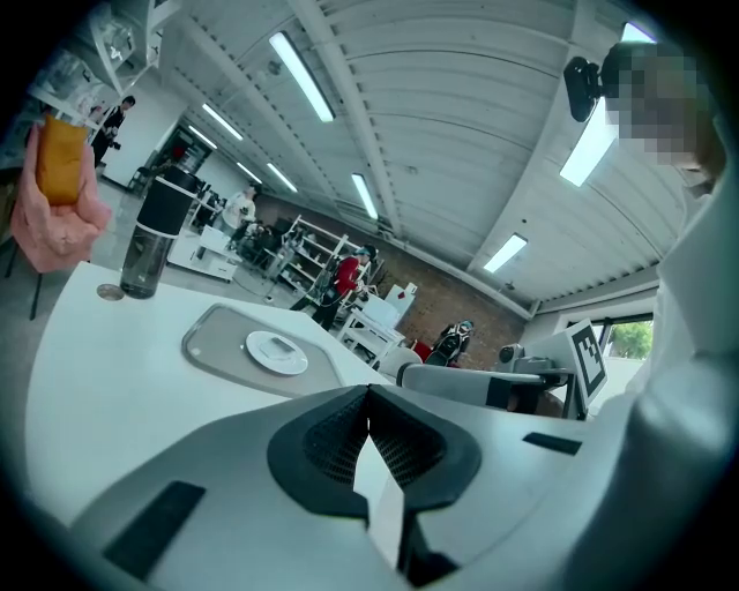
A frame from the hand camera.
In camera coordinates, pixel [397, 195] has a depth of 121 inches.
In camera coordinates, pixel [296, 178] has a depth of 172 inches.
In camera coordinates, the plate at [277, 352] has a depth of 14 inches.
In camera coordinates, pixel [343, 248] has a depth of 178 inches.
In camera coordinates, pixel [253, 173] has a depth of 167 inches.
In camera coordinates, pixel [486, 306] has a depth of 144 inches.
